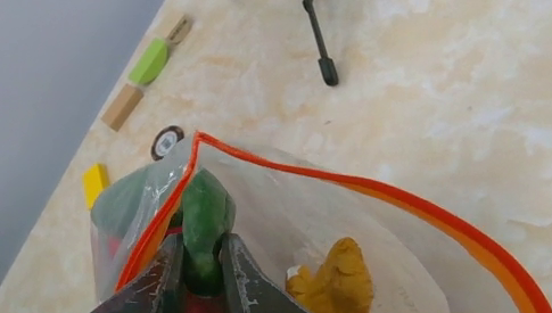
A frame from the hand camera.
Say the depth of the point at (69,101). [millimeters]
594 millimeters, roughly.
So which is further, the point at (309,104) or the point at (197,244)?
The point at (309,104) is more distant.
How much extra distance from the camera does the point at (276,8) have compared with the point at (338,65) in millimeters?
Around 74 millimeters deeper.
Estimate the distance that separates the point at (36,298) and the point at (197,244). [millimeters]
roughly 421 millimeters
At what distance from the camera does the point at (491,128) appear in millimeters?
Looks like 314 millimeters.
For this image, is the point at (36,298) less than 300 millimeters away from the camera? True or false?
false
